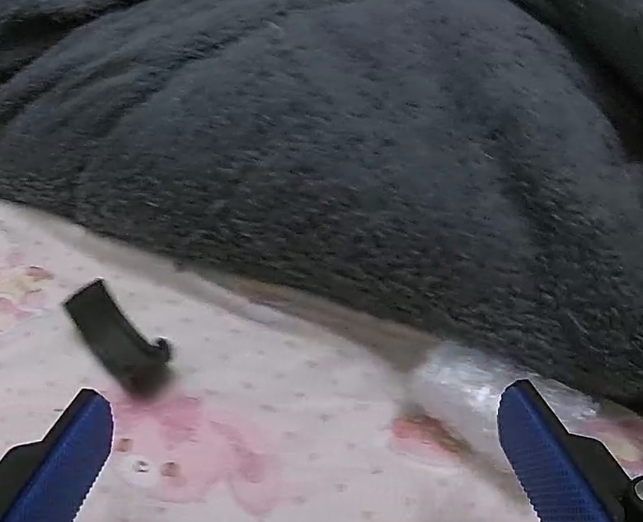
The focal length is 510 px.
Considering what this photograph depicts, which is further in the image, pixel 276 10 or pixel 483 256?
pixel 276 10

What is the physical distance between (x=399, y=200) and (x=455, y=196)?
0.73 inches

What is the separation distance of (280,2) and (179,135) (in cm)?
8.9

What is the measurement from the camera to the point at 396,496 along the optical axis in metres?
0.15

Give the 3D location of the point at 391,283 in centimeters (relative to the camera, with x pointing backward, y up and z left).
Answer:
(-16.6, -0.7, -2.3)

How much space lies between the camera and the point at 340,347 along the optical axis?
19.5 centimetres

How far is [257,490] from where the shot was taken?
0.505ft

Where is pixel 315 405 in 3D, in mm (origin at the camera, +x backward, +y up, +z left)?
(-178, -52, 2)

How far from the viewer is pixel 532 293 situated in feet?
0.50

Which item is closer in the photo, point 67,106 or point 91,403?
point 91,403

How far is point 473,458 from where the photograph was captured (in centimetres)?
15.7

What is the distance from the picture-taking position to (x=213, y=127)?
0.607 feet

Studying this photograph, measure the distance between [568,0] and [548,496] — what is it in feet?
0.68

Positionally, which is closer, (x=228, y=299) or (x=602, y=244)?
(x=602, y=244)

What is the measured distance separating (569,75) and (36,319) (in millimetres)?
253

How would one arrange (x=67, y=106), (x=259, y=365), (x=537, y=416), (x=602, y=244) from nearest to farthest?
(x=537, y=416) < (x=602, y=244) < (x=259, y=365) < (x=67, y=106)

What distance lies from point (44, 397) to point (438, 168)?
0.17 m

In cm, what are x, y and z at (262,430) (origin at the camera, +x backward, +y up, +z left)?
(-17.0, -5.9, 2.0)

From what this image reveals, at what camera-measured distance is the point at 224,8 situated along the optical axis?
22.0 cm

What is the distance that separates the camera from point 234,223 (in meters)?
0.18

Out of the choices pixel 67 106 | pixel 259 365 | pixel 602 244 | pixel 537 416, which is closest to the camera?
pixel 537 416

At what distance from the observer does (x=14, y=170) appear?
0.23 meters

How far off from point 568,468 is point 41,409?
0.18 m
